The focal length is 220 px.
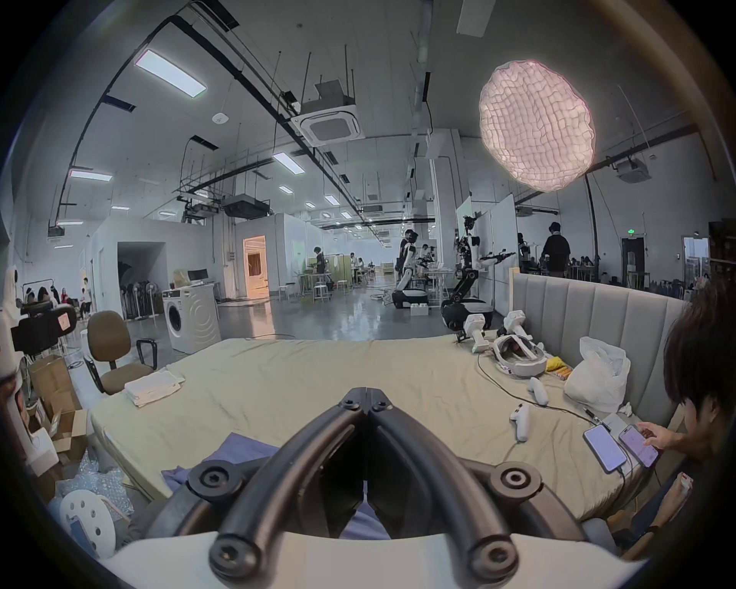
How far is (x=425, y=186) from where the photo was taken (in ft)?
22.599

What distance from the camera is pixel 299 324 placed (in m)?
3.714

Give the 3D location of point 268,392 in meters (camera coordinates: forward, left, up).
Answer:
(0.710, 0.374, -0.367)

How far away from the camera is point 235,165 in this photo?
574.6 cm

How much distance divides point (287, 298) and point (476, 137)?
8.286 metres

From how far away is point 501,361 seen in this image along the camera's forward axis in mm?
760

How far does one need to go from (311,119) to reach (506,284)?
3903 millimetres

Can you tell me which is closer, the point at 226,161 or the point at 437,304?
the point at 437,304

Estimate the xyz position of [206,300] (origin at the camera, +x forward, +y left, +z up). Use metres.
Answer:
(2.377, 2.155, -0.074)

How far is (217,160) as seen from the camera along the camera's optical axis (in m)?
5.326

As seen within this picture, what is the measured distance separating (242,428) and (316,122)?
12.479 ft

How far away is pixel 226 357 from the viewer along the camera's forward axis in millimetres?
1029

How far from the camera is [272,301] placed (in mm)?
6415

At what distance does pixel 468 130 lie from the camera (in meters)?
5.141

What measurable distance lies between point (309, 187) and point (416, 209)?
4.007 m

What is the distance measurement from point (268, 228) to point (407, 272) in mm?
5427

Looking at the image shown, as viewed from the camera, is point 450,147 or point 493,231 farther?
point 450,147

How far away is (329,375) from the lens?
862mm

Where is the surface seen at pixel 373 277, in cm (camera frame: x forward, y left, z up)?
(738.6, -17.1, 60.7)

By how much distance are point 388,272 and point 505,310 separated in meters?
4.739

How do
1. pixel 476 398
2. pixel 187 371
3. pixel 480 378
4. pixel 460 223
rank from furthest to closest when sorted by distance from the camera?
1. pixel 460 223
2. pixel 187 371
3. pixel 480 378
4. pixel 476 398

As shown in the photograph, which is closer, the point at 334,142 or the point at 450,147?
the point at 334,142

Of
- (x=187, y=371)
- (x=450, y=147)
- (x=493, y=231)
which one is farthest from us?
(x=450, y=147)
